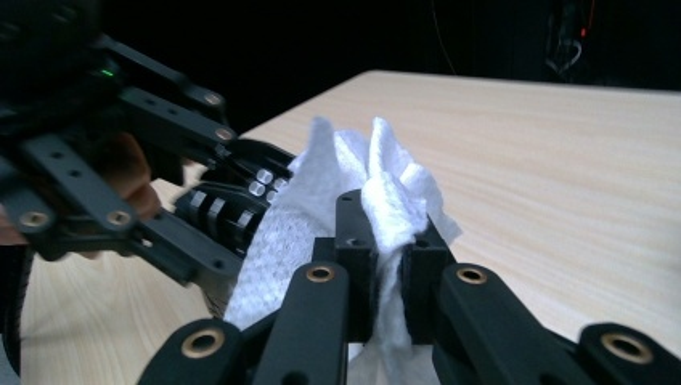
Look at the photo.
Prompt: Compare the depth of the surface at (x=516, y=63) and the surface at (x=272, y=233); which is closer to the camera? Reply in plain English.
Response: I'd say the surface at (x=272, y=233).

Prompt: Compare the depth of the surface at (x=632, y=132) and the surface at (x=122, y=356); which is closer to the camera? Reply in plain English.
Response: I'd say the surface at (x=122, y=356).

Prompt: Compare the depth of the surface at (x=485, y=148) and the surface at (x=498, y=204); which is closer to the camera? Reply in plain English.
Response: I'd say the surface at (x=498, y=204).

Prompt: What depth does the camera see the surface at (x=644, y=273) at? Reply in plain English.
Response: The surface at (x=644, y=273) sits about 20.9 centimeters away.

